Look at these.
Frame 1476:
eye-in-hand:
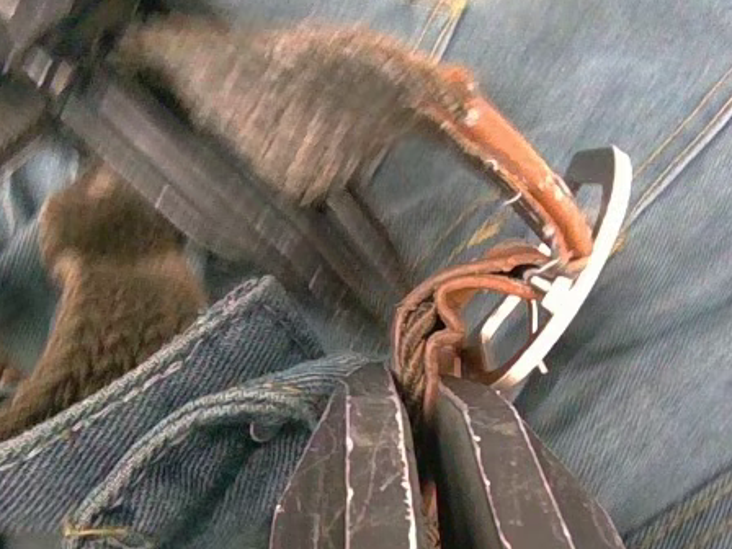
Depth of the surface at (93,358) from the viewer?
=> The depth is 0.117 m.
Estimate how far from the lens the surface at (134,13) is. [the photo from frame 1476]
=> About 0.116 m.
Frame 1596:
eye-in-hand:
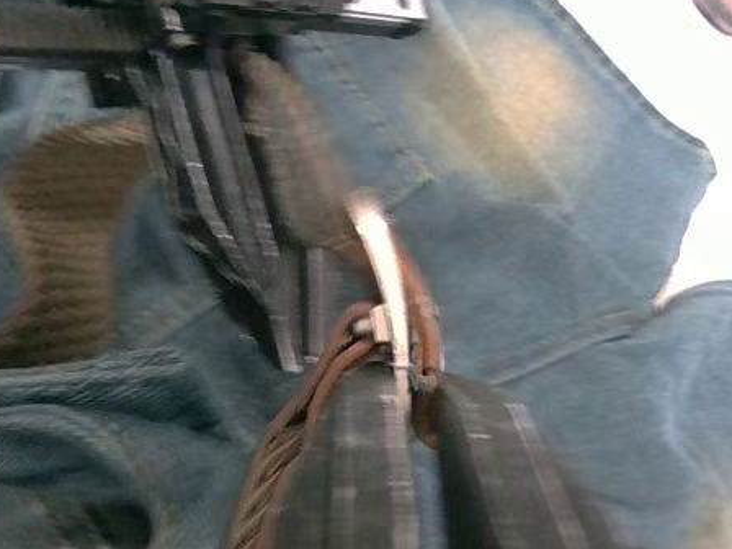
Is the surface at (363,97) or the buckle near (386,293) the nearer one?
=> The buckle near (386,293) is closest.
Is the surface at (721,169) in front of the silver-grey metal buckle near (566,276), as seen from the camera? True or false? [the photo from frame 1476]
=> False.
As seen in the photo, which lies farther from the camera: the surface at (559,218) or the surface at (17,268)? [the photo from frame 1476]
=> The surface at (17,268), by depth.
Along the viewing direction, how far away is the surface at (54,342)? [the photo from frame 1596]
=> About 0.163 m.
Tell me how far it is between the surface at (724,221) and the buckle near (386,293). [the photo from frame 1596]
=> Estimated: 0.332 m.
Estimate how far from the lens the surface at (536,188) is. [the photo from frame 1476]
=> The surface at (536,188) sits about 0.104 m away.
